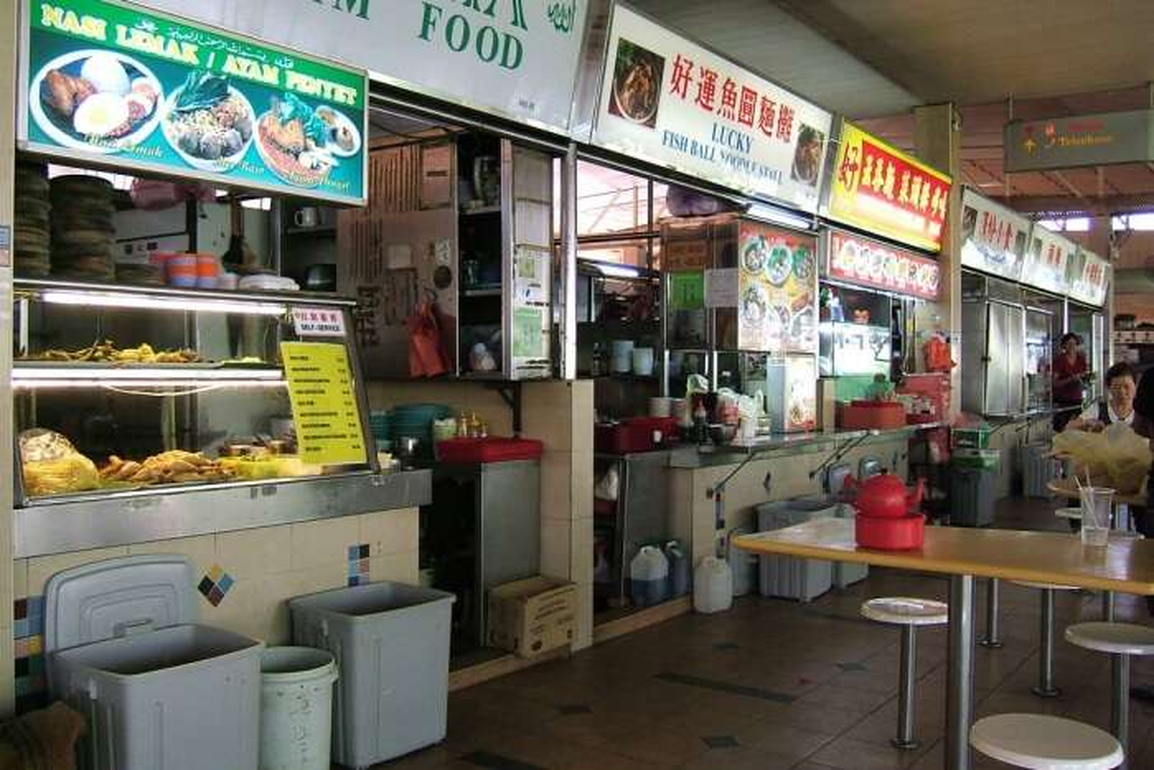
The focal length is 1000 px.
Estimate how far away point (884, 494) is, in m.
3.35
